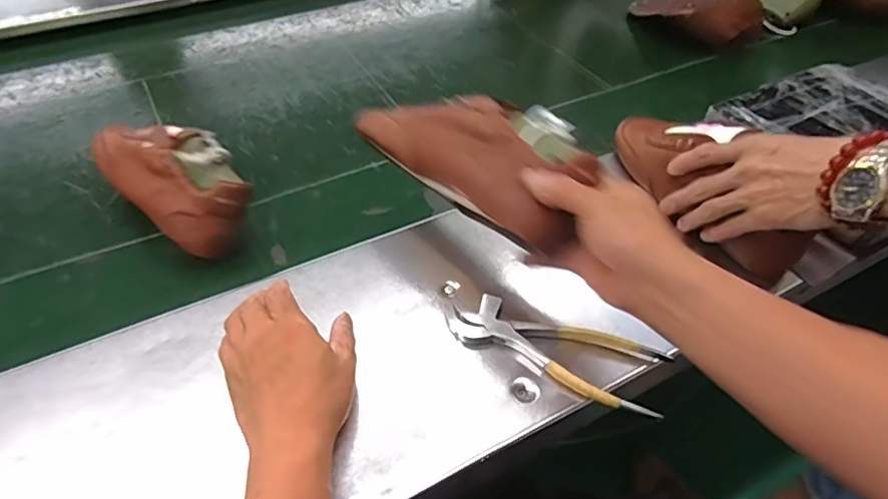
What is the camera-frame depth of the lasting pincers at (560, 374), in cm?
47.8
